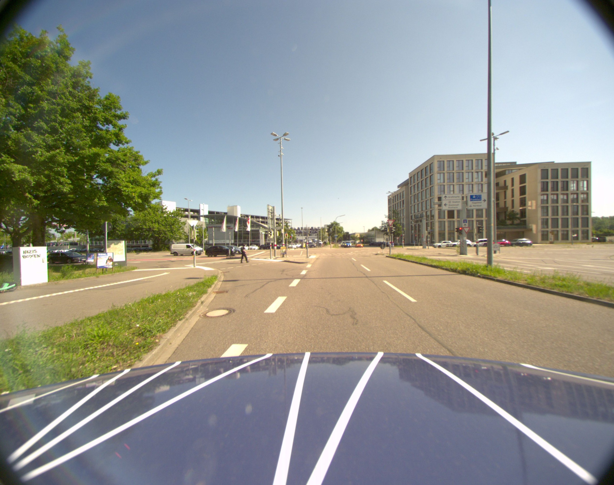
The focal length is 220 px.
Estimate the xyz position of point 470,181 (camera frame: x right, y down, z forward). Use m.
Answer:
(47.14, -18.38, 62.72)

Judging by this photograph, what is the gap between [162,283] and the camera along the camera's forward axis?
9.47m

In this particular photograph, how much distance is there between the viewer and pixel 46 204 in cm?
1525

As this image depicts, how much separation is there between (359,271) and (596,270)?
13055 millimetres

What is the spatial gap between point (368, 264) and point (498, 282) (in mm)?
8349

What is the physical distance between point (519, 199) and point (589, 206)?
1565cm

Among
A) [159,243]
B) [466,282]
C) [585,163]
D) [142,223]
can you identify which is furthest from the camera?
[585,163]

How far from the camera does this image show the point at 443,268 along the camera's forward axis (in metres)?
11.0

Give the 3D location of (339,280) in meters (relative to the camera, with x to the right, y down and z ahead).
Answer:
(1.41, 1.59, 9.72)

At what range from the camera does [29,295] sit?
741 cm

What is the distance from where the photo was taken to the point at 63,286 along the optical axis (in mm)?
8950

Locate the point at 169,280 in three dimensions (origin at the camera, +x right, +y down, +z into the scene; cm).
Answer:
(-670, 170, 1041)

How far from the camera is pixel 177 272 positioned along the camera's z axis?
14.1 m

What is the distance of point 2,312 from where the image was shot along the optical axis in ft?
17.9

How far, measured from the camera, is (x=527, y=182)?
65023 millimetres

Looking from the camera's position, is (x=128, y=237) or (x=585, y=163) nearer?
(x=128, y=237)

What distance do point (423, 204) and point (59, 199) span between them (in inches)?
3143

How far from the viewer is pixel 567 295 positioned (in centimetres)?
553

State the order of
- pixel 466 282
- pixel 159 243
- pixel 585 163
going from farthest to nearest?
pixel 585 163
pixel 159 243
pixel 466 282

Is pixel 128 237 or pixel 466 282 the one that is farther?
pixel 128 237

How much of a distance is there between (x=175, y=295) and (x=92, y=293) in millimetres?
3287

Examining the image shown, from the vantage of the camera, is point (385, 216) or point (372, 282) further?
point (385, 216)

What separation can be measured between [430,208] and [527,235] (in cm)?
3011
